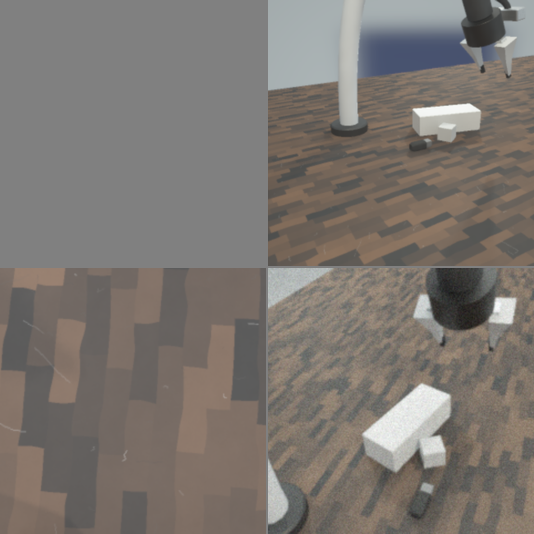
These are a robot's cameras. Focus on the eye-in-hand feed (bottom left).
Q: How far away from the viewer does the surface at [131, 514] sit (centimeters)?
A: The depth is 24.3 cm.
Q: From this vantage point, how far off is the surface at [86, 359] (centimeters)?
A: Its depth is about 26.2 cm.
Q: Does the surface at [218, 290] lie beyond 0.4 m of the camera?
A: No.
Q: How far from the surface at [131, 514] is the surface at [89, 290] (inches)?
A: 5.1 in or so.
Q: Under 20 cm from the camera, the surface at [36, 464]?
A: No.
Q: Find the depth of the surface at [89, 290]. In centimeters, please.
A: 27.1 cm.
